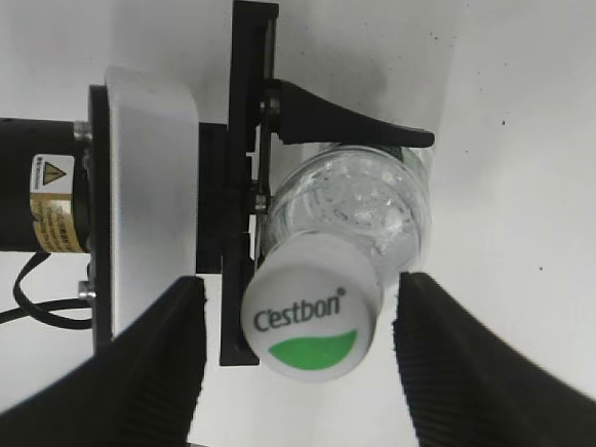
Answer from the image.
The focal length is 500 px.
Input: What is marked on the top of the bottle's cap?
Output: The cap has the word "C'estbon" printed on it above a green shape.
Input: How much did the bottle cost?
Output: I can't tell what the bottle cost from a photo.
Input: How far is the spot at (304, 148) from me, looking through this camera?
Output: 11.1 inches or so.
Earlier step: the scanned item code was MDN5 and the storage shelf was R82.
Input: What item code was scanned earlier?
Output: MDN5
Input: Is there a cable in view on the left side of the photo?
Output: Yes, a black one.
